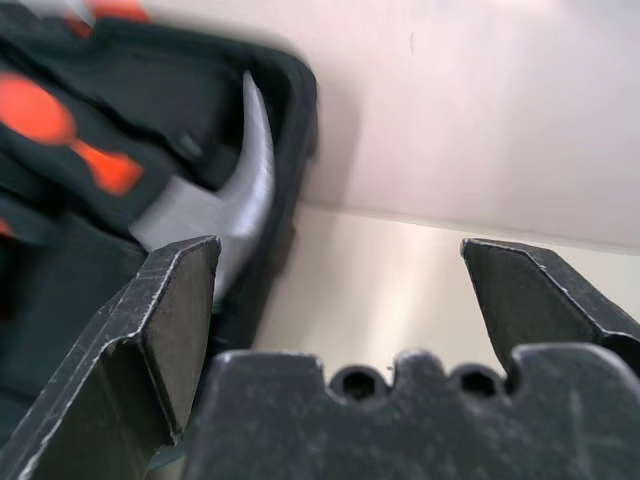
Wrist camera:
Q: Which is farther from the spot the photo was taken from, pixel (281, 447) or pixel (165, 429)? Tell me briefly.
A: Pixel (165, 429), it's more distant.
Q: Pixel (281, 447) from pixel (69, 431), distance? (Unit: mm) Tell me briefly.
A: That's roughly 31 mm.
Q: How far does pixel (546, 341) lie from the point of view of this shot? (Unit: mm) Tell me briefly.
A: I'd estimate 68 mm.
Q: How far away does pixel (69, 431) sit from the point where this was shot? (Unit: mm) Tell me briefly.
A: 52 mm from the camera.
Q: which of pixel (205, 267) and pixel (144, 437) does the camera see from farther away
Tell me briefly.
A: pixel (205, 267)
